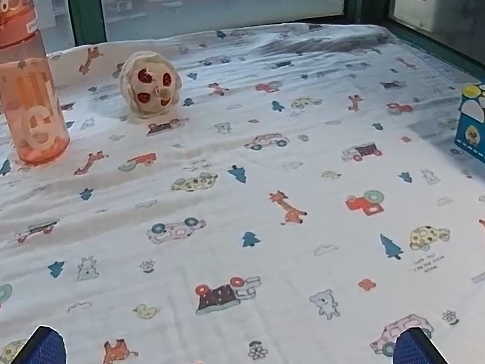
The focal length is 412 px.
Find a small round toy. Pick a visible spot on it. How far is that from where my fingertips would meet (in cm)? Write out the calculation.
Where the fingertips would meet: at (229, 322), depth ≈ 13.1 cm
Small round toy: at (151, 86), depth ≈ 50.7 cm
Ahead = object depth − fingertip depth = 50.7 − 13.1 = 37.6 cm
Right of the fingertips ≈ -10.2 cm
Down from the fingertips ≈ -20.3 cm
Distance = √(ahead² + right² + down²) = √(37.6² + (-10.2)² + (-20.3)²) = 43.9 cm
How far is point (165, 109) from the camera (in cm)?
54.6
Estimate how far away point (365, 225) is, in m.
0.38
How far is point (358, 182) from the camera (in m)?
0.43
